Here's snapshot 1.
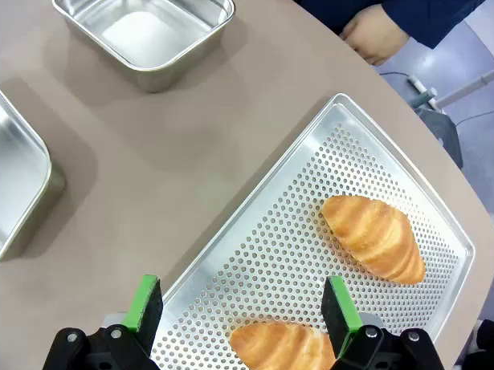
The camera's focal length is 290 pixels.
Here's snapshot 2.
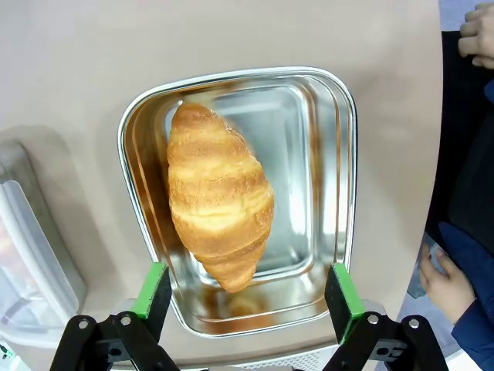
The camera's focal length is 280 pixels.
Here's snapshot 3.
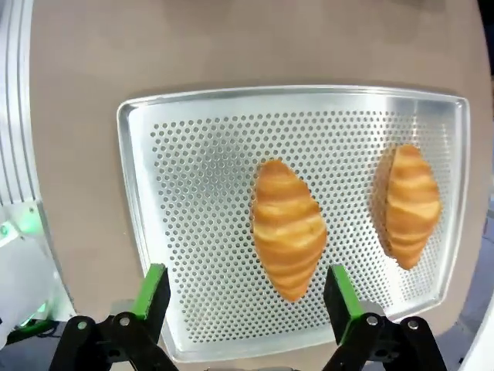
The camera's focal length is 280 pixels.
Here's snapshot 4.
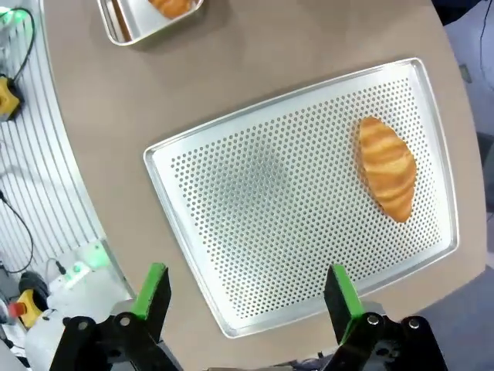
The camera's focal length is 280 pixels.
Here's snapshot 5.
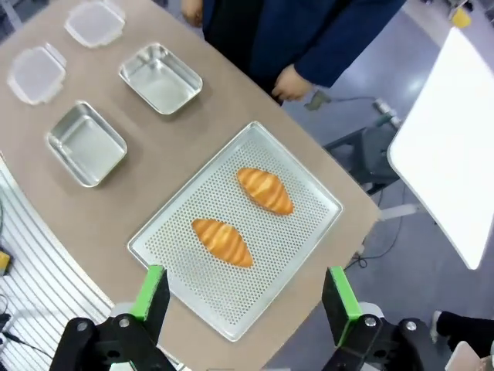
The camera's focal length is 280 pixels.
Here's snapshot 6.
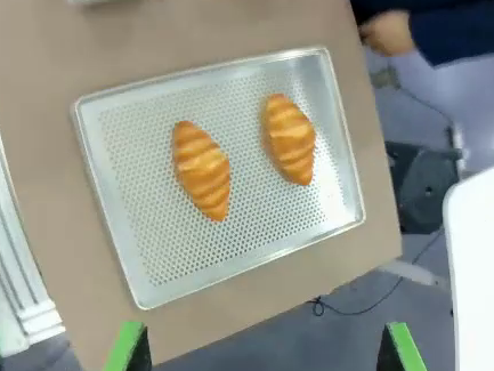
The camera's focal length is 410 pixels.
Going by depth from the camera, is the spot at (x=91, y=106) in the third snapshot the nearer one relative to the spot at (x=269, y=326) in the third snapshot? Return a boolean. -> true
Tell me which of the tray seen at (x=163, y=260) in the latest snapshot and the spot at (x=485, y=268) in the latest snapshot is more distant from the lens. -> the spot at (x=485, y=268) in the latest snapshot
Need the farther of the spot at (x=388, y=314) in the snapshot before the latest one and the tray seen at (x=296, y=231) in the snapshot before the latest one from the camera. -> the spot at (x=388, y=314) in the snapshot before the latest one
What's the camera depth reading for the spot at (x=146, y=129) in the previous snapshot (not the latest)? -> about 59.8 centimeters
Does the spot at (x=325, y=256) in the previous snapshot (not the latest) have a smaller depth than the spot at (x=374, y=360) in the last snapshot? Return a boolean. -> true
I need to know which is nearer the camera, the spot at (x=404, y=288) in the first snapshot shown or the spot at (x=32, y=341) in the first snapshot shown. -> the spot at (x=32, y=341) in the first snapshot shown
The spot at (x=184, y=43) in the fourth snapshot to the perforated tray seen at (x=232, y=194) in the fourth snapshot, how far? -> about 21.1 centimeters
